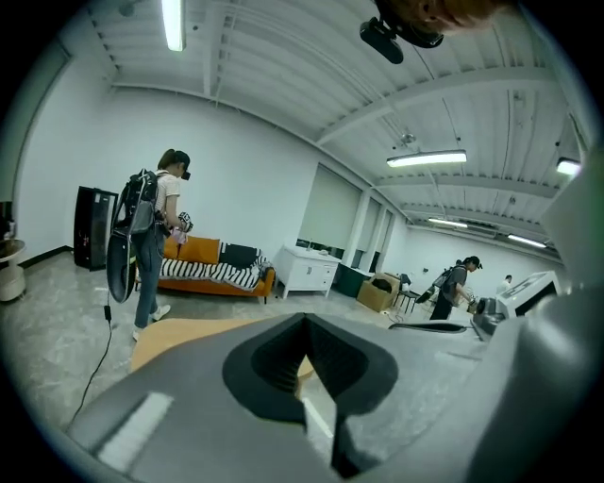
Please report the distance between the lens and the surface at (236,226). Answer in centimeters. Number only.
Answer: 202.0
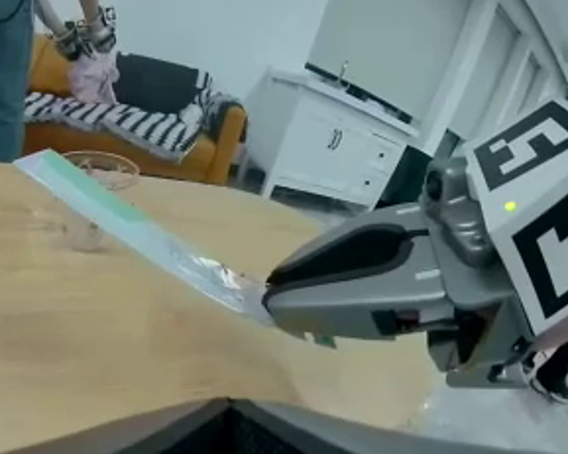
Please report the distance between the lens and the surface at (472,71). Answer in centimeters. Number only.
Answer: 276.7
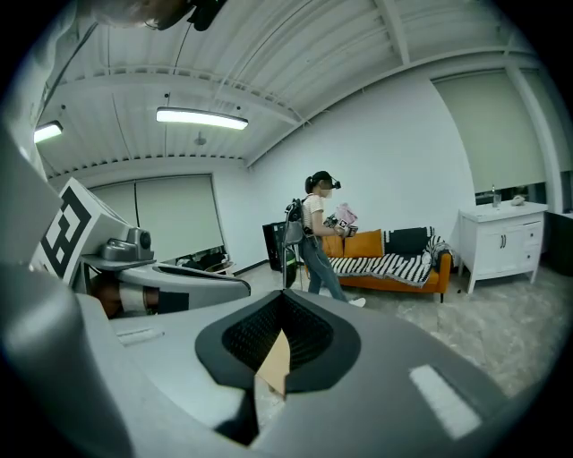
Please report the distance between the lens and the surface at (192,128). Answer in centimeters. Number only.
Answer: 169.3
